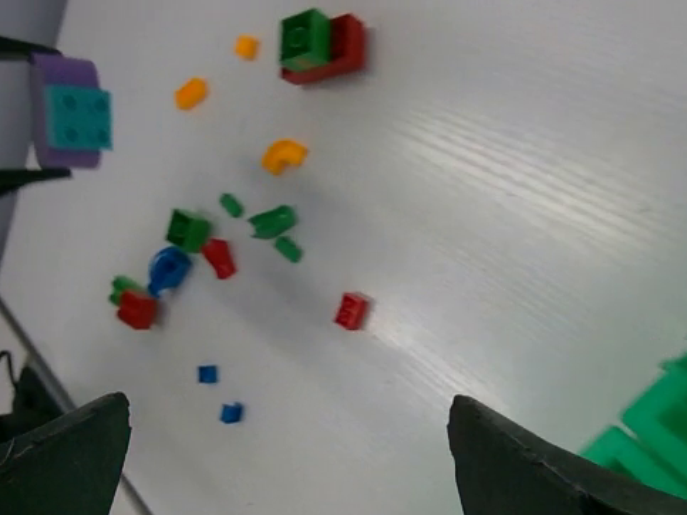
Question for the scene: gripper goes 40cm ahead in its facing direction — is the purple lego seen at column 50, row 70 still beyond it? No.
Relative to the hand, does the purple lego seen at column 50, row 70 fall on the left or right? To line up with the purple lego seen at column 50, row 70, the gripper must shift left.
